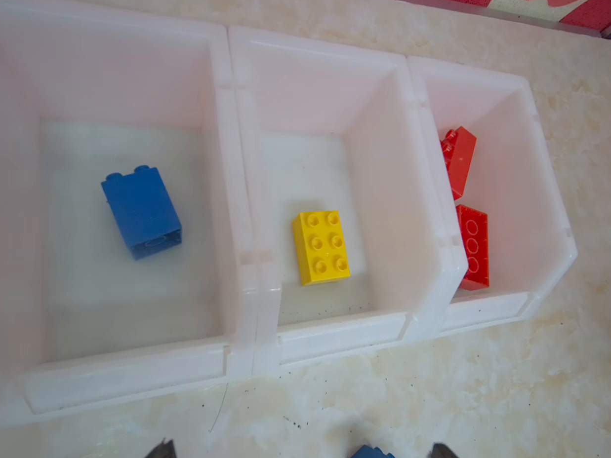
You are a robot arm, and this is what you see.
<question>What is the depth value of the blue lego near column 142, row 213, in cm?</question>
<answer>about 19.1 centimetres</answer>
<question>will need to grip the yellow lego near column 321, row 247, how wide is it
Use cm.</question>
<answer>about 3.6 centimetres</answer>
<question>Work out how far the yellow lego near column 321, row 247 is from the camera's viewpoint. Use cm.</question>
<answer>about 23.5 centimetres</answer>
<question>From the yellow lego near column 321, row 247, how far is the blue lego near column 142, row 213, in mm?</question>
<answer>about 115 millimetres</answer>
